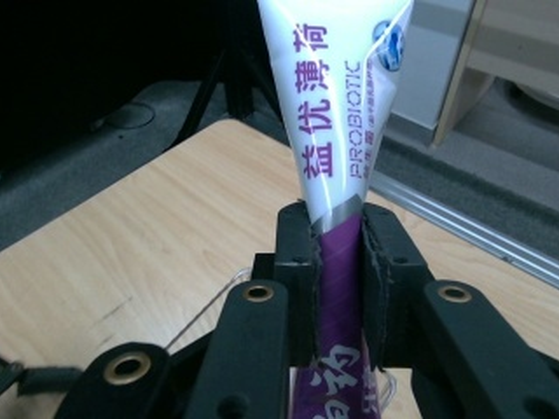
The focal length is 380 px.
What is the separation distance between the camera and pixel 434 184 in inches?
50.52

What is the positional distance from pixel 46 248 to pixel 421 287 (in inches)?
16.79

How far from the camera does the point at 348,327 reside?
3.54 inches

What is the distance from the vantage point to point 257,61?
1.394m

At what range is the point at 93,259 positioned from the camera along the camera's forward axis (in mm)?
392

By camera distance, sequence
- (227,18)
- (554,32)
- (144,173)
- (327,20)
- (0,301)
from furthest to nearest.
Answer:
(227,18)
(554,32)
(144,173)
(0,301)
(327,20)

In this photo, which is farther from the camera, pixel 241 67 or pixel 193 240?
pixel 241 67

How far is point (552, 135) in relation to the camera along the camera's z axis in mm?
1429

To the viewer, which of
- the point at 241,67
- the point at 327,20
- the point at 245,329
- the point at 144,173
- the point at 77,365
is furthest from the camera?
the point at 241,67

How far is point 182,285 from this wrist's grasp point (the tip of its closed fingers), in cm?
28.2

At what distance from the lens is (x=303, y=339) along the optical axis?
0.256 ft

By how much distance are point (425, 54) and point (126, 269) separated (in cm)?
121.2

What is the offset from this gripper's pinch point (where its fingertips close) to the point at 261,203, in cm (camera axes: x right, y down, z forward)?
(-3.5, -1.3, 32.4)

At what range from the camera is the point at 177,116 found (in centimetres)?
168.2

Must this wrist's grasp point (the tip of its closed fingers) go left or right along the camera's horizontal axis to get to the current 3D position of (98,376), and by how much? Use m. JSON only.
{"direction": "left", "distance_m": 0.041}

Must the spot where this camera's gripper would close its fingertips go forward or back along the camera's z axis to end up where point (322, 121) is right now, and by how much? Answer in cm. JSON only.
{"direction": "back", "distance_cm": 2.4}

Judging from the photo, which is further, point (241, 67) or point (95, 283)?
point (241, 67)

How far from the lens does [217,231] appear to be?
409mm

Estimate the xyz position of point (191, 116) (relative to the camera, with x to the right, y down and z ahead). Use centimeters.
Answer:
(-33.1, -35.3, 145.4)

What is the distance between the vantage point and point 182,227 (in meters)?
0.414

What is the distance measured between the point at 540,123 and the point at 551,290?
4.797 ft

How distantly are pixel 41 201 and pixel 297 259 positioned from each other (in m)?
1.522

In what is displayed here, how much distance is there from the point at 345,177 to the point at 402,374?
10.57 inches

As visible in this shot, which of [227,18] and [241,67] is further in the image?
[241,67]

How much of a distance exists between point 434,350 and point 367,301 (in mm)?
24

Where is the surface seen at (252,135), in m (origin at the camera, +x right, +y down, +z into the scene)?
(-0.036, -0.102, 0.523)

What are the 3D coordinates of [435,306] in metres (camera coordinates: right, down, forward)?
(0.027, 0.017, 0.064)
